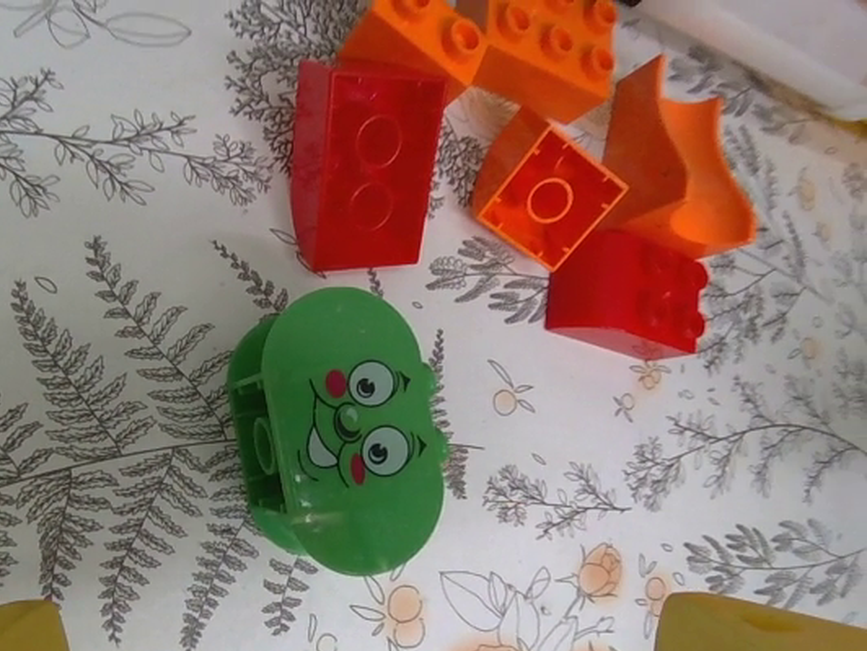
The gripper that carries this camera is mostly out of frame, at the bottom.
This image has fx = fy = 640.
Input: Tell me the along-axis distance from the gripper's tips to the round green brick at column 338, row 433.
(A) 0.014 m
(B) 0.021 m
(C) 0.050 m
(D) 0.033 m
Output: (C)
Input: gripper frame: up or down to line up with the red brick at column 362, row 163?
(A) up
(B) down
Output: (A)
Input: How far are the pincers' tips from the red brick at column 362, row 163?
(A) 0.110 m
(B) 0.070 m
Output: (A)
